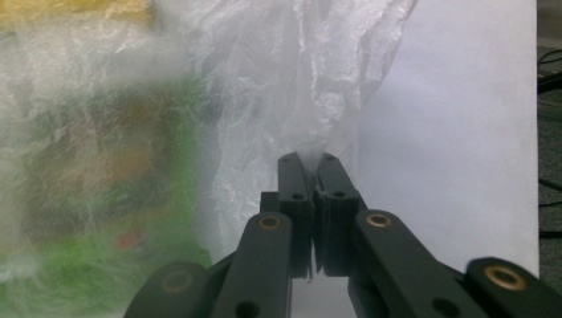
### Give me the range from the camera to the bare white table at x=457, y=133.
~7.0 inches

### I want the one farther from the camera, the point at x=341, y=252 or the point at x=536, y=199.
the point at x=536, y=199

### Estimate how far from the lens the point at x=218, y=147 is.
~6.4 inches

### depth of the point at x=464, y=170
~6.4 inches

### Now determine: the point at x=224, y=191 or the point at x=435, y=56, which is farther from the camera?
the point at x=435, y=56

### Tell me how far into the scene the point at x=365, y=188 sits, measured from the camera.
~6.3 inches

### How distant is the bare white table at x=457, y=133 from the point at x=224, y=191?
~5.7 inches

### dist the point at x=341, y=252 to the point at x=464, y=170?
~4.8 inches

